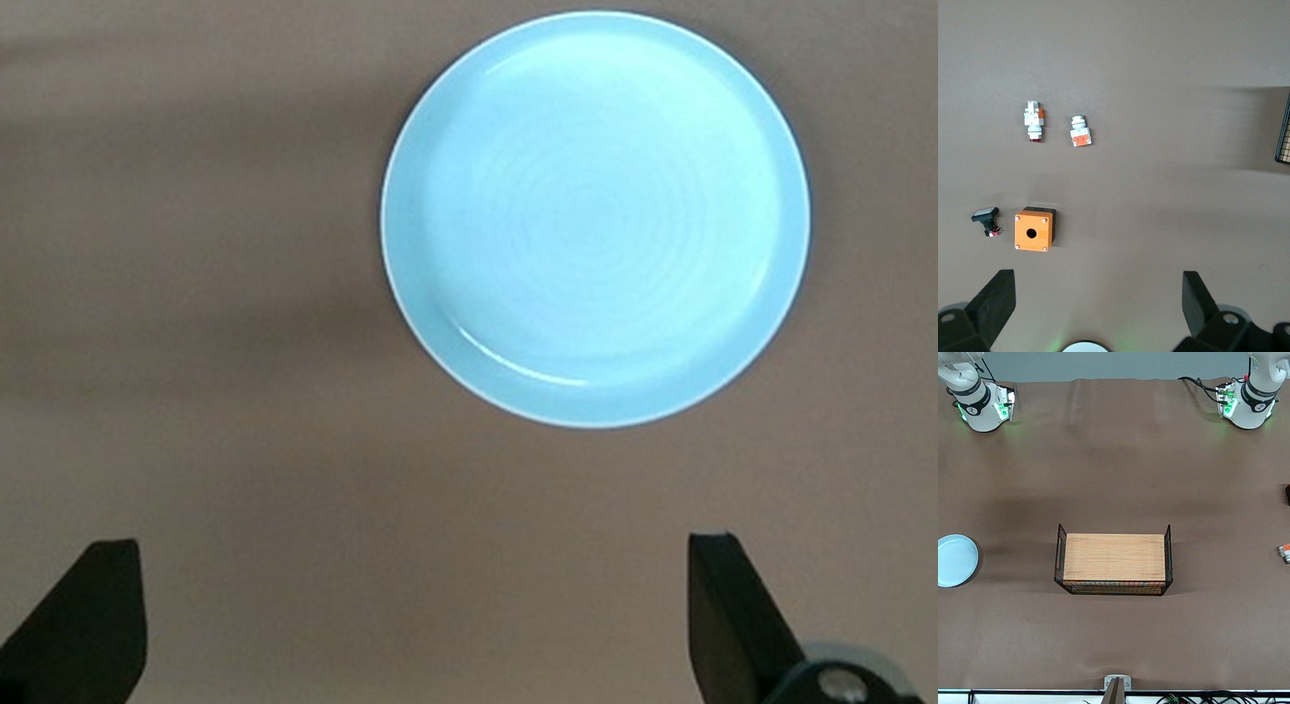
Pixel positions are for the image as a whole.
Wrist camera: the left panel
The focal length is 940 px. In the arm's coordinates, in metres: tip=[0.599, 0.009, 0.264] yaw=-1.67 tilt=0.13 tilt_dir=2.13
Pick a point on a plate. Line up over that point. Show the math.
Plate: pixel (596, 219)
Spot straight below the gripper: (506, 233)
Offset right in the picture ≈ 0.040 m
Offset up in the picture ≈ 0.007 m
Picture right, in the arm's axes = (cos(yaw), sin(yaw)) = (cos(-1.67), sin(-1.67)) = (-0.099, -0.995)
Picture up, in the arm's axes = (-sin(yaw), cos(yaw)) = (0.995, -0.099)
Move = offset right · picture right + offset up · picture up = 0.040 · (-0.099, -0.995) + 0.007 · (0.995, -0.099) = (0.003, -0.040) m
New position = tip + move = (0.599, 0.009) + (0.003, -0.040) = (0.602, -0.031) m
Length of the move = √(0.003² + (-0.040)²) = 0.040 m
Lined up before moving (within 0.02 m)? 0.040 ≥ 0.02, so no
